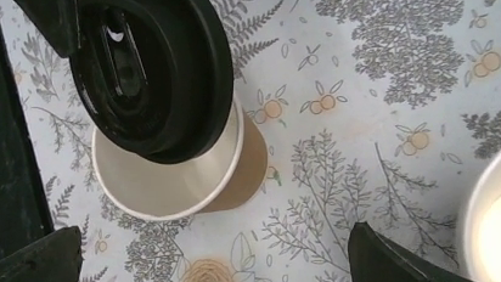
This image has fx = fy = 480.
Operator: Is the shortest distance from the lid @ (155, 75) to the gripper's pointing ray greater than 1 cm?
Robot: Yes
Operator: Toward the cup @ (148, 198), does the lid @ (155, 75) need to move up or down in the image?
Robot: Down
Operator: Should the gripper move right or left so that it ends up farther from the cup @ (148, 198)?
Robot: Right
